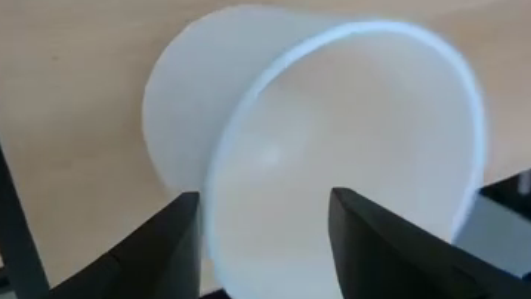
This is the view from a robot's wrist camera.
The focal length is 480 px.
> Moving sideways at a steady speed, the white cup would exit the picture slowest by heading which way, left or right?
left
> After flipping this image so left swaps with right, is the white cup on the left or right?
left
